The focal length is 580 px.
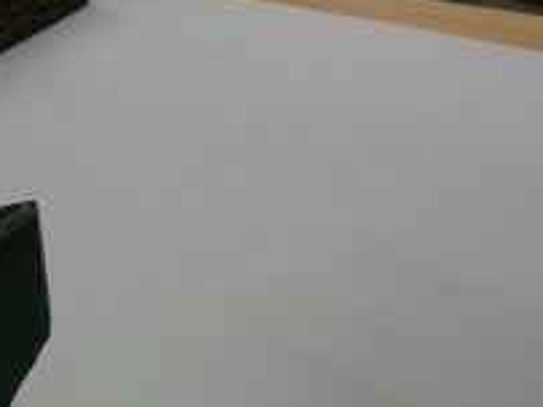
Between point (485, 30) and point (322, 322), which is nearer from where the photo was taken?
point (322, 322)

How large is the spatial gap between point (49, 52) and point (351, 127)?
10.82 inches

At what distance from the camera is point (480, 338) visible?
0.778ft

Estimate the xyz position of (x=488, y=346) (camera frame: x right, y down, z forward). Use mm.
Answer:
(86, 57, 234)

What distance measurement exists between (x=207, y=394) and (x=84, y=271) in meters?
0.097

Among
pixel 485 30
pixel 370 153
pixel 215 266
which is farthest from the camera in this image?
pixel 485 30

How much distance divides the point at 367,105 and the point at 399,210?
9.6 centimetres

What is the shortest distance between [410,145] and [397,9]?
222 mm

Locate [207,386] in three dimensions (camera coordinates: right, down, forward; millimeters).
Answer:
(-26, 73, 232)

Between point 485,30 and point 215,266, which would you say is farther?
point 485,30

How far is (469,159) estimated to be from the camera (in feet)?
1.046

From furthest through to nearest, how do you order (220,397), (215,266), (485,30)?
1. (485,30)
2. (215,266)
3. (220,397)

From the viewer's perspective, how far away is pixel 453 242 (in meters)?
0.276

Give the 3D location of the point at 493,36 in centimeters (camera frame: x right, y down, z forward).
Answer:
(17.2, -13.0, 45.2)

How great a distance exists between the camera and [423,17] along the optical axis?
19.22 inches

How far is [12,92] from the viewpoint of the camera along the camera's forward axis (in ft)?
1.409

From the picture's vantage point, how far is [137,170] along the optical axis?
343 millimetres

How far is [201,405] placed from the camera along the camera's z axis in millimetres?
227

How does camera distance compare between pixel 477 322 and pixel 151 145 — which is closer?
pixel 477 322

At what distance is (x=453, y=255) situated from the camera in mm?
271

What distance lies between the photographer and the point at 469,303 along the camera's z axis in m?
0.250

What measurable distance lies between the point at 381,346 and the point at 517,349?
2.07 inches

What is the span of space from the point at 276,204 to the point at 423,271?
3.31 inches
